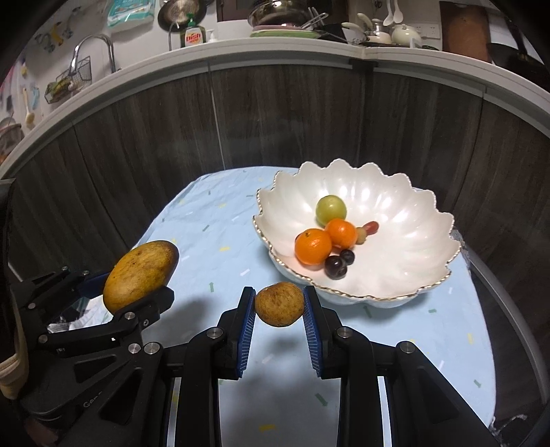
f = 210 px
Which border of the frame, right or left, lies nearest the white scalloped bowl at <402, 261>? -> right
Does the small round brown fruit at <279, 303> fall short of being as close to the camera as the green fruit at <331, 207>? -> no
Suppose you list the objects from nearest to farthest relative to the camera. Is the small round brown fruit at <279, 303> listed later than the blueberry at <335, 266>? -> no
